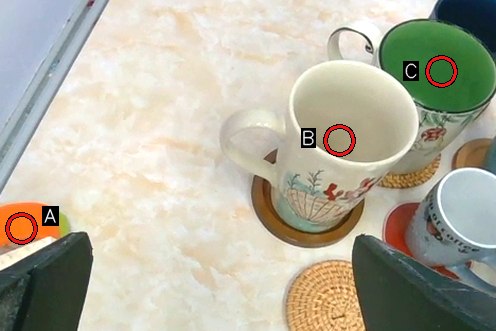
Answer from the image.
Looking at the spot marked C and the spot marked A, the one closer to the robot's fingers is the spot marked A.
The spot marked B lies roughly 274 millimetres from the fingertips.
